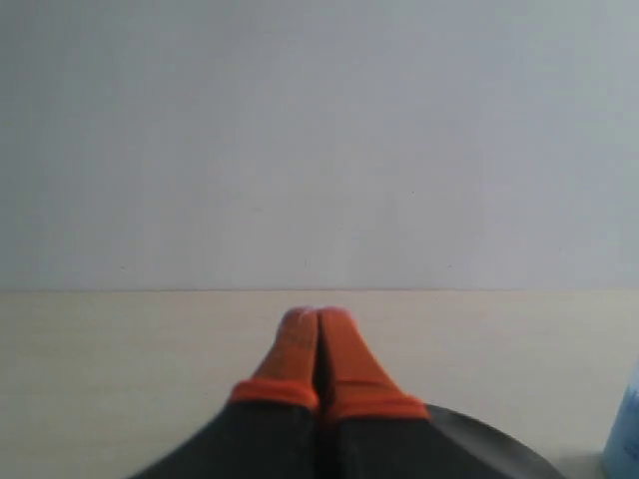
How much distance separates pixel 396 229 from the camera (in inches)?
29.53

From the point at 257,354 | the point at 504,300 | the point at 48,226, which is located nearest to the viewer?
the point at 257,354

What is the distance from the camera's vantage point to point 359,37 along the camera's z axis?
64.1cm

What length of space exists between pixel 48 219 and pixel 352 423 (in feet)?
2.050

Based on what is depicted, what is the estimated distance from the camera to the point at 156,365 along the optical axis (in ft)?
1.695

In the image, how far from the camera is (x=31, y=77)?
21.66 inches

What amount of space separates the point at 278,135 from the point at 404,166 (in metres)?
0.196

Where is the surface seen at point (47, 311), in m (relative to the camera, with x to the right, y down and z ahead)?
(-0.320, 0.112, 0.588)

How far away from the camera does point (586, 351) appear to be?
0.672 meters

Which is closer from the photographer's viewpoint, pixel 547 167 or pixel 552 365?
pixel 552 365

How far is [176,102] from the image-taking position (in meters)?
0.601

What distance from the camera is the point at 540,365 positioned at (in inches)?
24.45

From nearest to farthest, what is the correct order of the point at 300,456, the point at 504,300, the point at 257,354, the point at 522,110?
the point at 300,456
the point at 257,354
the point at 522,110
the point at 504,300

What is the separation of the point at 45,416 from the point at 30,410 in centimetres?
1.7

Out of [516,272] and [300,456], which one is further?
[516,272]

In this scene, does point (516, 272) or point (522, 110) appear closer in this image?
point (522, 110)

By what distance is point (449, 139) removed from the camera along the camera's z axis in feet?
2.388

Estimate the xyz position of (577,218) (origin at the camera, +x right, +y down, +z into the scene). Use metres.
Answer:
(0.444, 0.001, 0.849)

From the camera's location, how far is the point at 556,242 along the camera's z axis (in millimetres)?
852

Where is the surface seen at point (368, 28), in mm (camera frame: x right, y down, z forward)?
(66, -245, 641)

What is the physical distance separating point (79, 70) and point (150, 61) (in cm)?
7.7

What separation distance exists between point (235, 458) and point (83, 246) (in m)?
0.630

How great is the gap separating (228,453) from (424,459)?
0.99 inches
